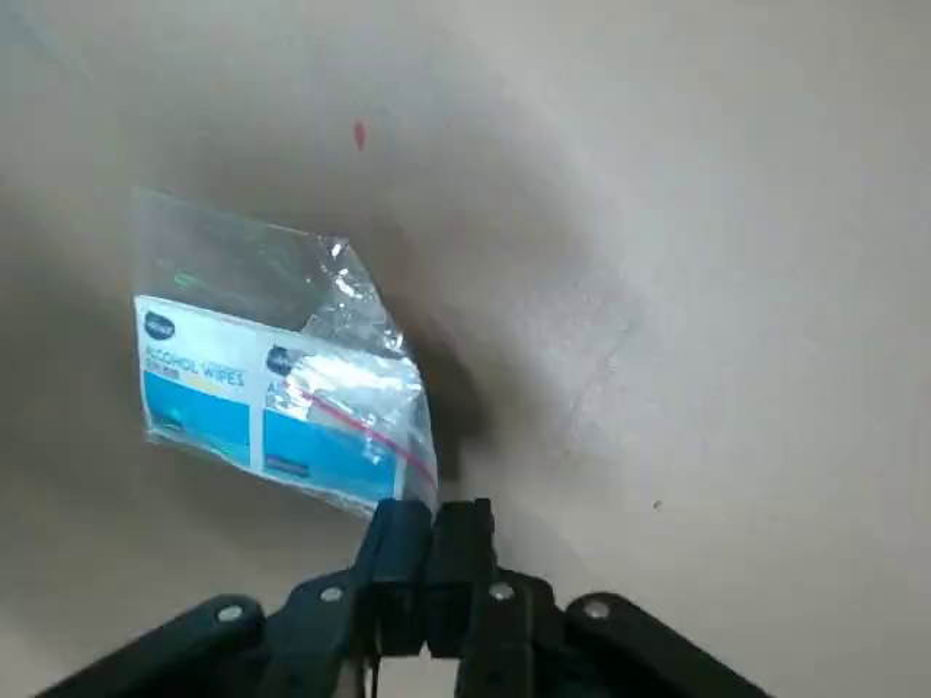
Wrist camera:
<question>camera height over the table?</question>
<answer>7.3 inches.</answer>
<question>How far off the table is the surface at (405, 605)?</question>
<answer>3.5 inches.</answer>
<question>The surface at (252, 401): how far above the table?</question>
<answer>0.8 inches.</answer>
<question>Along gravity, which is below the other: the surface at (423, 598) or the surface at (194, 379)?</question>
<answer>The surface at (194, 379).</answer>
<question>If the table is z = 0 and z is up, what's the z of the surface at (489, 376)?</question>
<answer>0.0 inches.</answer>
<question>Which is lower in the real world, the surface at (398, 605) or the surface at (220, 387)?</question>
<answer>The surface at (220, 387).</answer>
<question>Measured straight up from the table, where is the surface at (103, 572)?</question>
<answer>0.0 inches.</answer>
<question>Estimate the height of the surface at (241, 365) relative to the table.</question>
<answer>0.7 inches.</answer>
